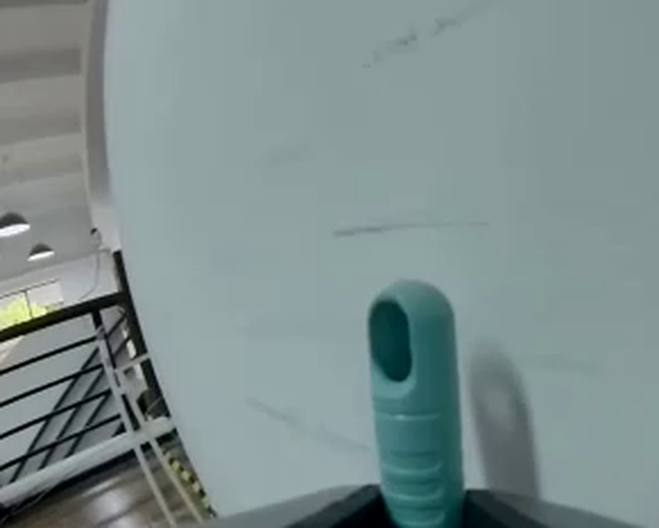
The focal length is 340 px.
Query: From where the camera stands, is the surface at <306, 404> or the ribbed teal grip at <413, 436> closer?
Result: the ribbed teal grip at <413, 436>
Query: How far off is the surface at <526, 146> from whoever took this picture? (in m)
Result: 0.078 meters
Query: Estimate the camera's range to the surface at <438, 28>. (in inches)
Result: 3.7 inches
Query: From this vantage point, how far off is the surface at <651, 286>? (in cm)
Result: 5.5 centimeters
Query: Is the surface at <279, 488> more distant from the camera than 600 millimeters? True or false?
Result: false
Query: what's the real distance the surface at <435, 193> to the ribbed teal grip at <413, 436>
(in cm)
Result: 7.3 centimeters
